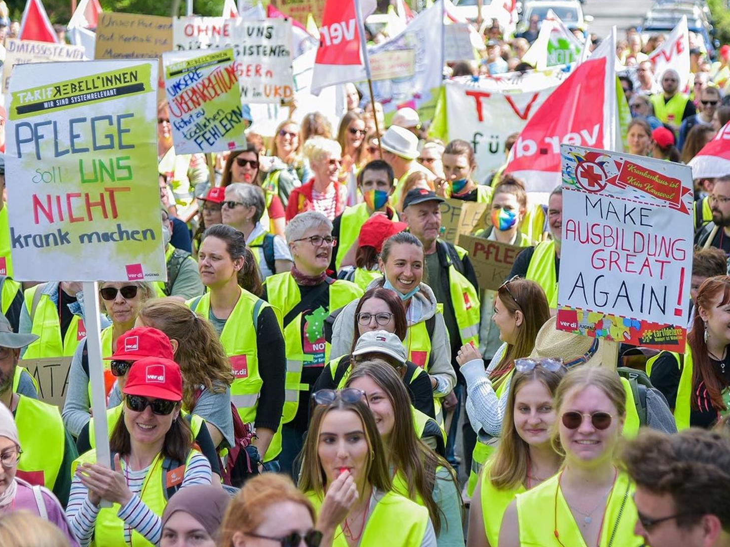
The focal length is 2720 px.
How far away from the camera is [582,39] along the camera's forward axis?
49.8 metres

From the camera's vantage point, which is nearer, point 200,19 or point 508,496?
point 508,496

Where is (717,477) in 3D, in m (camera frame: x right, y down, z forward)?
(0.83, 0.48, 6.37)

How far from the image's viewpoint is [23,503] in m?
9.12

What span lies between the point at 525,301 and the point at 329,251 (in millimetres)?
2523

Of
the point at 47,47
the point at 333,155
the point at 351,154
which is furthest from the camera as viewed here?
the point at 47,47

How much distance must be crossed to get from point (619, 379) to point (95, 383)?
75.7 inches

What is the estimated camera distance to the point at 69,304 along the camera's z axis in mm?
13807

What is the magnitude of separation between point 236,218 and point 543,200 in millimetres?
5870

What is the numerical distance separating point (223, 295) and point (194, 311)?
2.86 ft

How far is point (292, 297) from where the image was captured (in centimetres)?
1511

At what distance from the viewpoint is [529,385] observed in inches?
402

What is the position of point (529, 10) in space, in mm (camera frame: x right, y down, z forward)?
(4777, -7670, 79024)

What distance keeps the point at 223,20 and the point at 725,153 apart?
8.99m

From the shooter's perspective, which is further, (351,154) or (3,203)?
(351,154)

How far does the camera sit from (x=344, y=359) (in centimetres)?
1254

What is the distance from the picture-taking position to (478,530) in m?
10.1

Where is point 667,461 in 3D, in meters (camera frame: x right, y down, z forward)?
(0.72, 0.45, 6.45)

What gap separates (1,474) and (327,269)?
9.19 metres

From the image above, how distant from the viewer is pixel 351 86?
3409 centimetres

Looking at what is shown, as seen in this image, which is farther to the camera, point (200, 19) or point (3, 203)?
point (200, 19)

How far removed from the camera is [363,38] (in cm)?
2482

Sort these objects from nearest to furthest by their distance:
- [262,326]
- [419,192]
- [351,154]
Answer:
[262,326] < [419,192] < [351,154]
